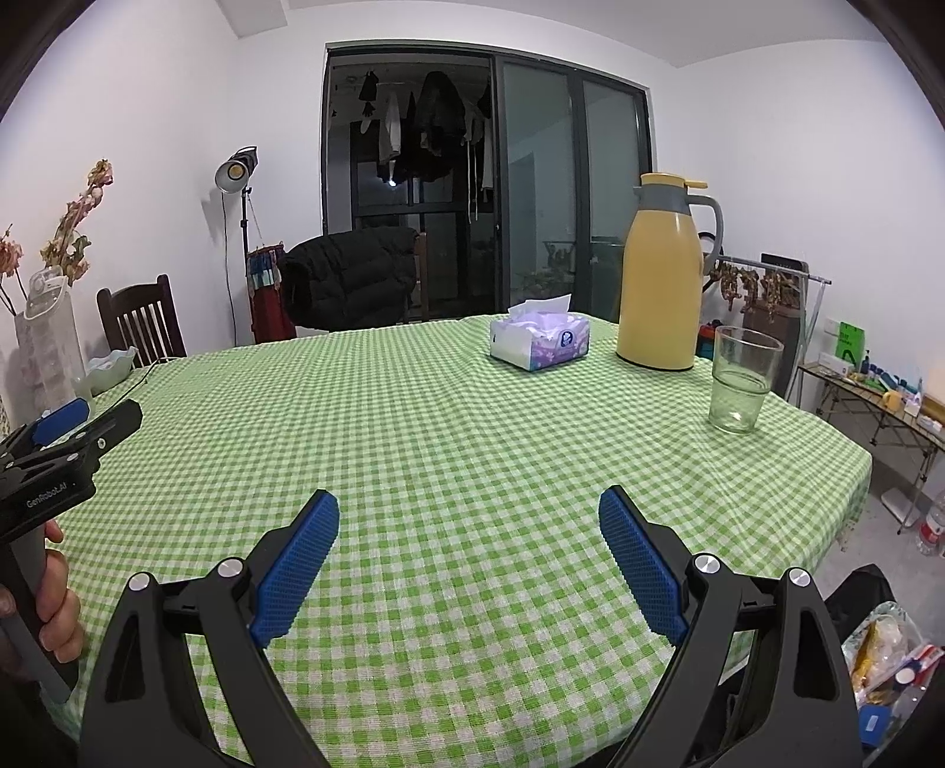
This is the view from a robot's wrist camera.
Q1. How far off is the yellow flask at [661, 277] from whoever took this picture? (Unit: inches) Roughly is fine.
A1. About 18 in.

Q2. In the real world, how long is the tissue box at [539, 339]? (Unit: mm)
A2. Approximately 156 mm.

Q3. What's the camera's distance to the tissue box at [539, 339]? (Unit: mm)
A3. Approximately 479 mm.

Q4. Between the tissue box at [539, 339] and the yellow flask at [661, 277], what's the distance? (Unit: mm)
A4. Around 209 mm.

